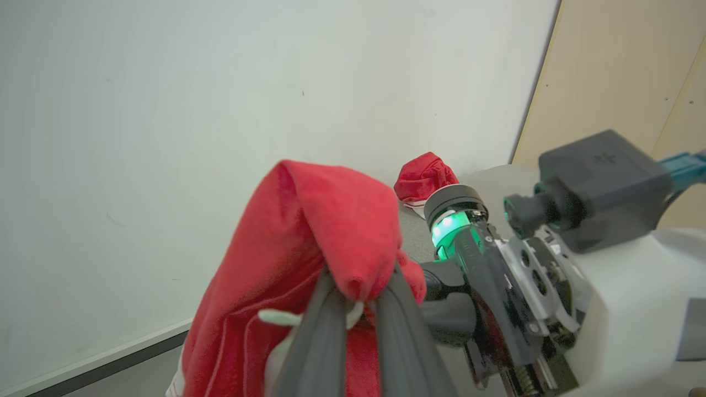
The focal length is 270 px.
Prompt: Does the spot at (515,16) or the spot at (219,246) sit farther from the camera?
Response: the spot at (515,16)

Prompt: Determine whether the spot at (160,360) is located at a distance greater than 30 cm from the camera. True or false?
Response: true

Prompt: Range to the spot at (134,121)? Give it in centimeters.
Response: about 45.8 cm

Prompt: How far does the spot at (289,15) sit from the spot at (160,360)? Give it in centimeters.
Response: about 85.7 cm

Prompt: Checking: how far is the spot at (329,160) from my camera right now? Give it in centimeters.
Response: about 76.9 cm

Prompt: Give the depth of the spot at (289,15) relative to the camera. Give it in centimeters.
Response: about 55.9 cm

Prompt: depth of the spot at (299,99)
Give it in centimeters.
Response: about 64.4 cm

